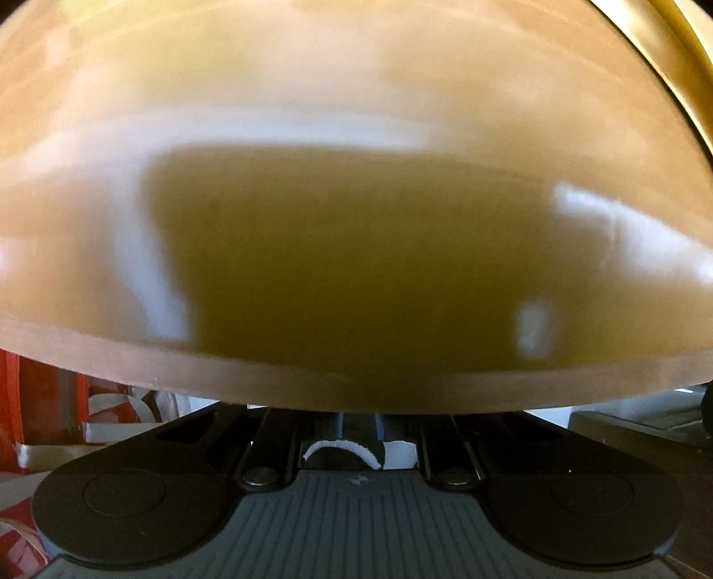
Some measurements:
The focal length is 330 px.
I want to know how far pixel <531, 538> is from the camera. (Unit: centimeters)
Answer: Its depth is about 3.9 centimeters.
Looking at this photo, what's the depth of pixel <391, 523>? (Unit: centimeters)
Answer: 4.8 centimeters, roughly.
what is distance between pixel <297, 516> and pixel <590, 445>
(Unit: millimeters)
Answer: Estimated: 68 millimeters.
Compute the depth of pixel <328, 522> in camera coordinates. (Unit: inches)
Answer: It's about 1.9 inches away.
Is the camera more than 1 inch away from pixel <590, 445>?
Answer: yes
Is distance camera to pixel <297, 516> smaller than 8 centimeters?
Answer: yes
